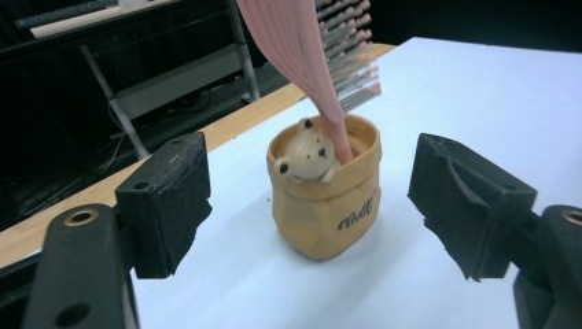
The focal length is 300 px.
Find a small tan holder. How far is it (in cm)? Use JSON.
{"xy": [327, 199], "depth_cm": 18.2}
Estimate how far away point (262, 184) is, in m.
0.30
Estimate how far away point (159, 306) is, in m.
0.21
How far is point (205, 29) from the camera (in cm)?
166.1
